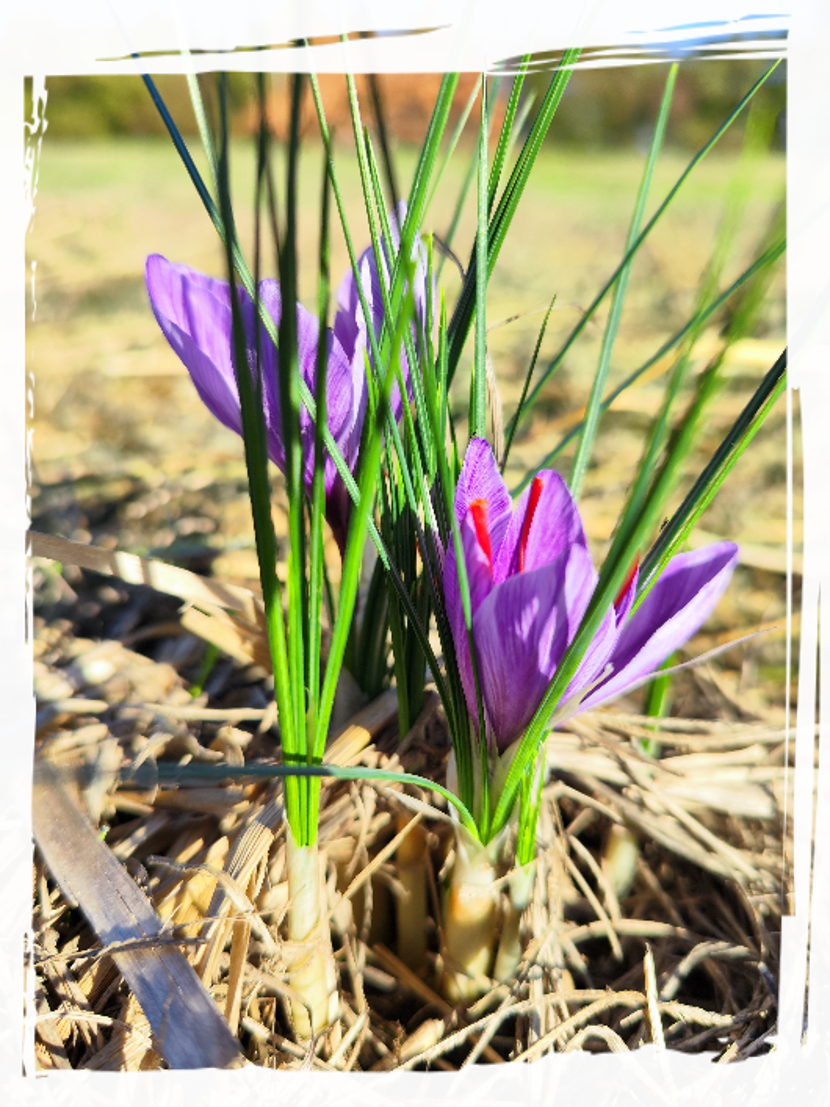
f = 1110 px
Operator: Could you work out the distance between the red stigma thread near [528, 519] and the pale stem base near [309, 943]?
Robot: 8.7 centimeters
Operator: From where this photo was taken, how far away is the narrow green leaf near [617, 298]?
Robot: 18.8 centimeters
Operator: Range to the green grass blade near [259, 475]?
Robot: 15.6 centimeters
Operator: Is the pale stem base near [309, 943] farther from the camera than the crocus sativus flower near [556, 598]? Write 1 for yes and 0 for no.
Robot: 1
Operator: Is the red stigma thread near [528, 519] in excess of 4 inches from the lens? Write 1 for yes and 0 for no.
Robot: 1
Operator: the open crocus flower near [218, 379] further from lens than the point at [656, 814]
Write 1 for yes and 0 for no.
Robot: 0
